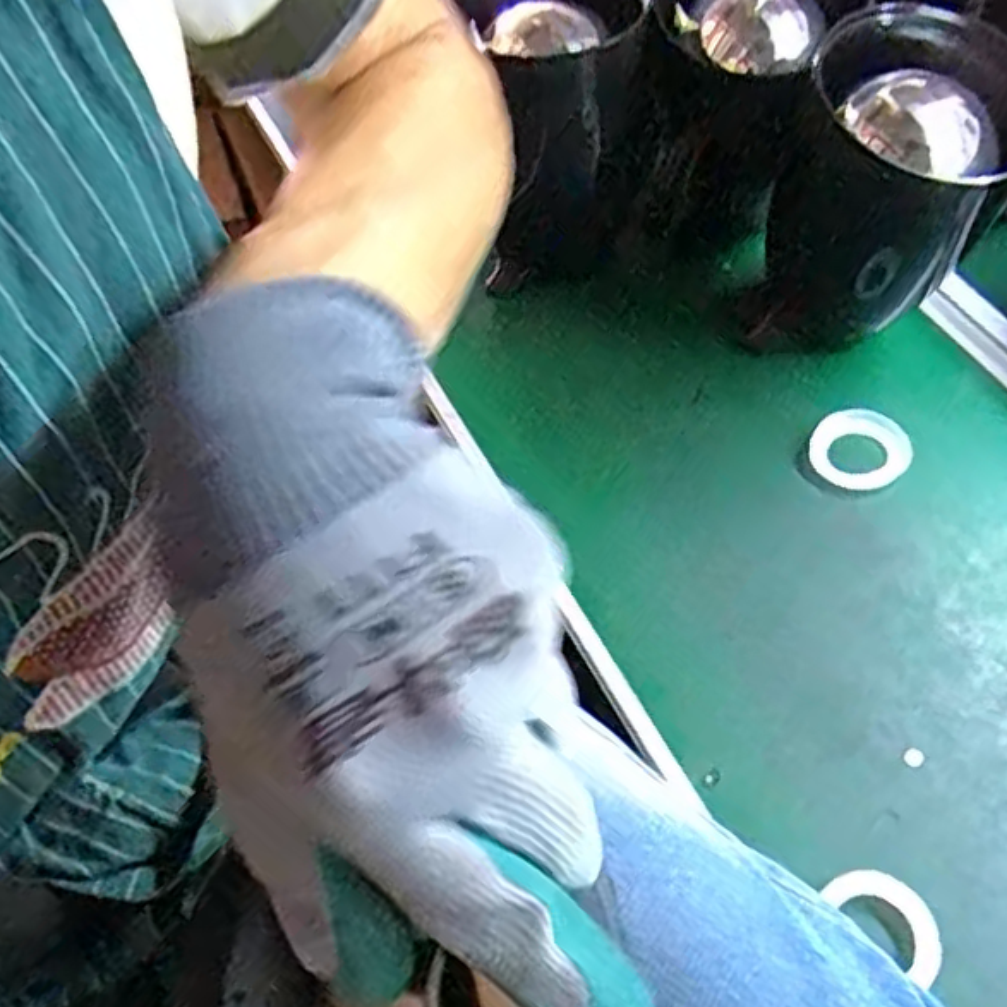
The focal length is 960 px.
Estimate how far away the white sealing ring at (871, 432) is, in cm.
60.6
